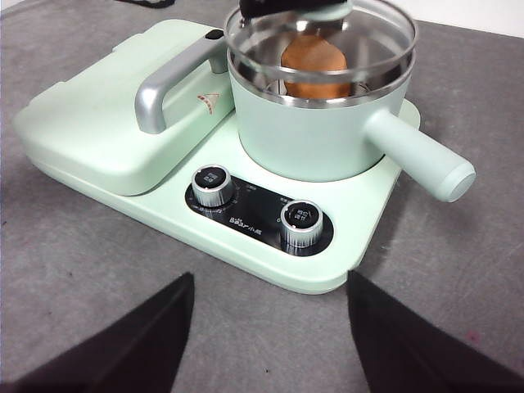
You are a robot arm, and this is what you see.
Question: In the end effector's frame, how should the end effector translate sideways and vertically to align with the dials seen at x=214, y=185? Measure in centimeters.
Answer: Move 4.5 cm to the left and 3.1 cm down.

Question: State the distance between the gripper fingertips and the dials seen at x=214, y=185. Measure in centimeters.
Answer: roughly 19.2 cm

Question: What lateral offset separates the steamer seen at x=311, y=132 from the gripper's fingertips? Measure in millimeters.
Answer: Should be 33 mm to the right.

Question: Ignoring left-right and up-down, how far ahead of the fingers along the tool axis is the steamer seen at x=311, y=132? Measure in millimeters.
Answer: 181 mm along the approach axis.

